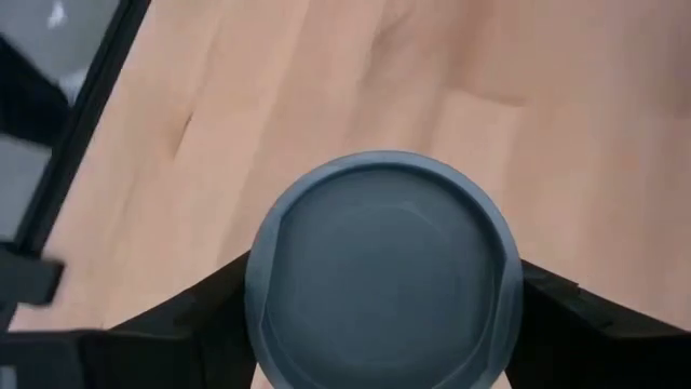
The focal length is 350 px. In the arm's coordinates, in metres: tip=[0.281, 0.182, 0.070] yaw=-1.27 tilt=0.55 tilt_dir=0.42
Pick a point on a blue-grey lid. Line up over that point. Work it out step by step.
Blue-grey lid: at (384, 297)
Spot straight below the gripper: (376, 256)
Gap right in the picture: about 0.002 m
Gap up in the picture: about -0.011 m
Picture right, in the arm's axes = (cos(yaw), sin(yaw)) = (cos(-1.27), sin(-1.27)) = (0.296, -0.955)
Picture up, in the arm's axes = (-sin(yaw), cos(yaw)) = (0.955, 0.296)
Move = gap right * picture right + gap up * picture up = 0.002 * (0.296, -0.955) + (-0.011) * (0.955, 0.296) = (-0.010, -0.005) m
Target = tip + move = (0.281, 0.182) + (-0.010, -0.005) = (0.271, 0.177) m
Length of the move = sqrt((-0.010)^2 + (-0.005)^2) = 0.011 m
Lined up before the move (within 0.02 m)? 0.011 < 0.02, so yes
